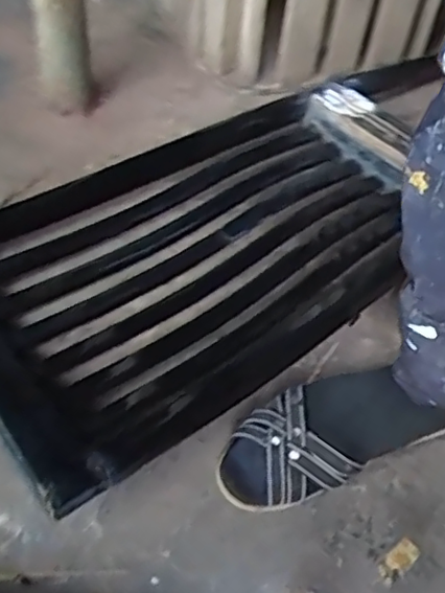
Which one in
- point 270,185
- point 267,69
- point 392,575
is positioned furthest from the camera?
point 267,69

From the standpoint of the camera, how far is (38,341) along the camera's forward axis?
0.719 metres

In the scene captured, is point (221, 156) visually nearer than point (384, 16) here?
Yes

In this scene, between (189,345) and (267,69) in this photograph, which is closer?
(189,345)

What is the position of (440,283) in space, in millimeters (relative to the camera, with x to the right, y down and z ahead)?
(174, -10, 510)

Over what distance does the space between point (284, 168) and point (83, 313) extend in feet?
1.133

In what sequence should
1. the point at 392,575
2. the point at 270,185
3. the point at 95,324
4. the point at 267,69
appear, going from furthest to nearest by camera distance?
1. the point at 267,69
2. the point at 270,185
3. the point at 95,324
4. the point at 392,575

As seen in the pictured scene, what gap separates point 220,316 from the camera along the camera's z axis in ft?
2.427

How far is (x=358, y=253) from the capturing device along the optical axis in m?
0.776

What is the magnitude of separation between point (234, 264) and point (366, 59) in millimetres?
529

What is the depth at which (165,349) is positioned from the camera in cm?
71.4

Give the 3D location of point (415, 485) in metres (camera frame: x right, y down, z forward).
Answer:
(0.191, 0.188, 0.627)

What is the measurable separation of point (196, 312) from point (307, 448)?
22.6cm

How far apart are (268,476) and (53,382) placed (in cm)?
25.2

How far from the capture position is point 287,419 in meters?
0.618

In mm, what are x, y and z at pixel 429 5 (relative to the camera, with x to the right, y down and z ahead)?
(346, -484, 1082)

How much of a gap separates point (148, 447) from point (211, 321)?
0.631ft

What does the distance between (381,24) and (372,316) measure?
22.60 inches

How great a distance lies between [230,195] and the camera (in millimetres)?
857

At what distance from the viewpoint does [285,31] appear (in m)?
1.008

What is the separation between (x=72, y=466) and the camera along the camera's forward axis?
1.860ft

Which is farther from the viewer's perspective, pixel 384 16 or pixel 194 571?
pixel 384 16

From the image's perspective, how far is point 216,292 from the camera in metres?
0.768
